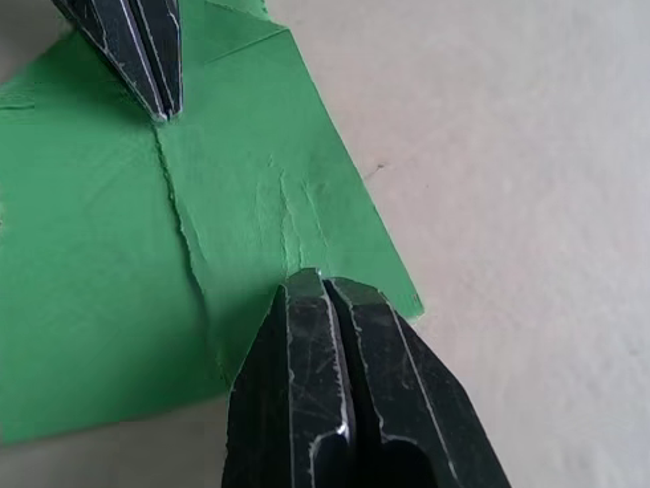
Taking 0.2 meters as the threshold, is pixel (125, 389) beyond it from the camera? Answer: no
Taking 0.3 meters as the threshold, is pixel (560, 203) beyond it from the camera? Answer: no
Taking 0.058 meters as the threshold, is pixel (484, 296) beyond it from the camera? Answer: yes
Taking 0.14 meters as the threshold, is pixel (52, 322) beyond it from the camera? Answer: no
Taking 0.058 meters as the threshold, is pixel (98, 259) beyond it from the camera? Answer: yes
Taking 0.06 meters as the threshold, is pixel (357, 48) beyond it from the camera? Answer: yes
I need to know: is pixel (29, 470) over 0.06 meters from the camera? Answer: yes
